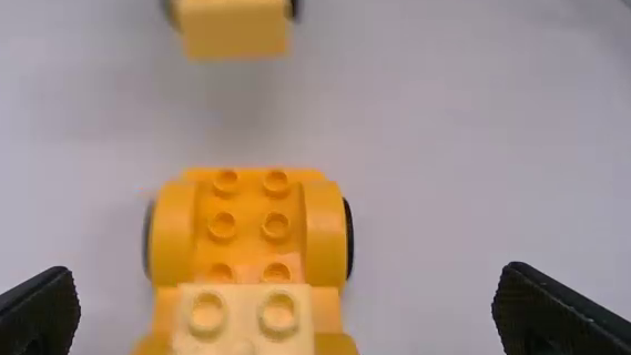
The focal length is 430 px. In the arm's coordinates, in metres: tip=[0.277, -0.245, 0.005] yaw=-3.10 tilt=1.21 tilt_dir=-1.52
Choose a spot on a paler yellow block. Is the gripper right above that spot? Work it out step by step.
Paler yellow block: at (243, 338)
Spot straight below the gripper: (288, 303)
Error right in the image ~ -0.010 m
Error up in the image ~ -0.008 m
Image right, in the arm's axes = (cos(yaw), sin(yaw)) = (cos(-3.10), sin(-3.10)) = (-0.999, -0.042)
Image up, in the arm's axes = (-sin(yaw), cos(yaw)) = (0.042, -0.999)
Move = error right * image right + error up * image up = -0.010 * (-0.999, -0.042) + (-0.008) * (0.042, -0.999) = (0.010, 0.008) m
Goal = tip + move = (0.277, -0.245) + (0.010, 0.008) = (0.287, -0.237) m
Distance to move = sqrt(0.010**2 + 0.008**2) = 0.013 m
Lined up (within 0.02 m)? 0.013 < 0.02, so yes
